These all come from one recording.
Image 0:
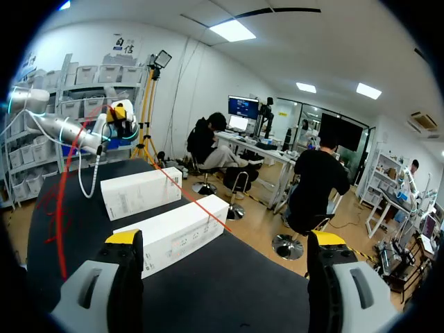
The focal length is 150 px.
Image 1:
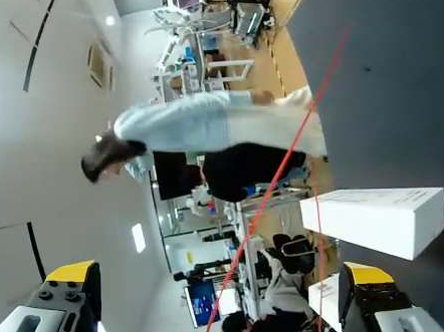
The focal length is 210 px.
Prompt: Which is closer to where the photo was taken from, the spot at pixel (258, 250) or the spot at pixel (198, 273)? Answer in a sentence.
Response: Of the spot at pixel (258, 250) and the spot at pixel (198, 273), the camera is closer to the spot at pixel (198, 273).

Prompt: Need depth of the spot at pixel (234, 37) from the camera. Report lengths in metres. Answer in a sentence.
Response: The photo places the spot at pixel (234, 37) at a depth of 3.37 metres.

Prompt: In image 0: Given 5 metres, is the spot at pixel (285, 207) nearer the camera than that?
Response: Yes

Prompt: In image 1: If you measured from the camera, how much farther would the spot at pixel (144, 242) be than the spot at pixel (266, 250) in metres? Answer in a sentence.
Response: How much farther the spot at pixel (144, 242) is than the spot at pixel (266, 250) from the camera: 1.27 metres.

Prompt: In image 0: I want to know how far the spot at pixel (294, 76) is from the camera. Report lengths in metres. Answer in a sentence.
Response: The estimated depth of the spot at pixel (294, 76) from the camera is 3.06 metres.

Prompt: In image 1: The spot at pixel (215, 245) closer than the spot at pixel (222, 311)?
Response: No

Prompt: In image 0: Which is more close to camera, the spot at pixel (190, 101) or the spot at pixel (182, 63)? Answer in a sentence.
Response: Depth-wise, of the spot at pixel (190, 101) and the spot at pixel (182, 63), the nearer is the spot at pixel (182, 63).

